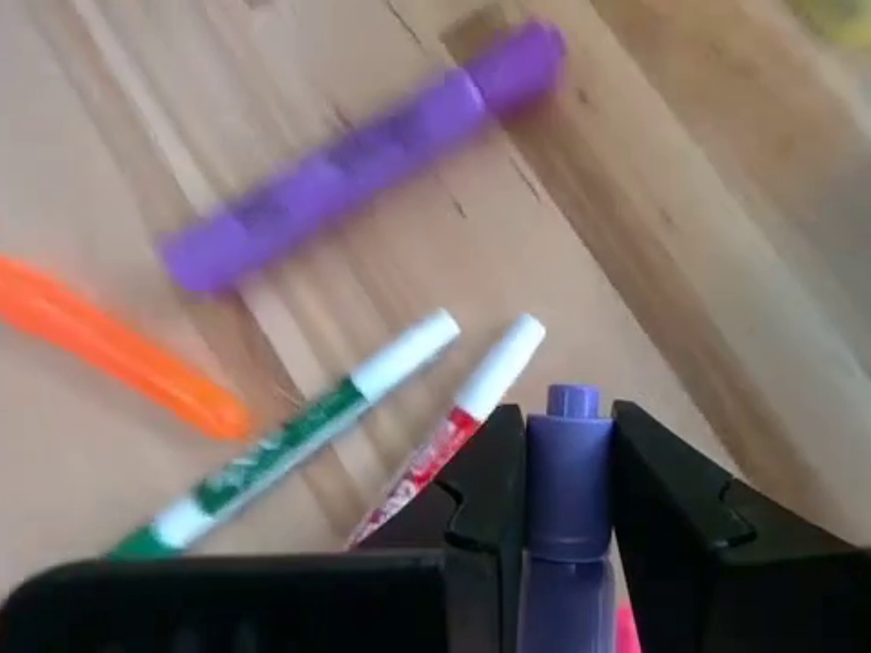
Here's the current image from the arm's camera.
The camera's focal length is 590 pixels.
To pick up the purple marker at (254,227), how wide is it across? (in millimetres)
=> About 17 millimetres across.
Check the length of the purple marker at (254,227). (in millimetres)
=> About 126 millimetres.
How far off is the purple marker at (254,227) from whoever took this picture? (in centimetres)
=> Looks like 15.8 centimetres.
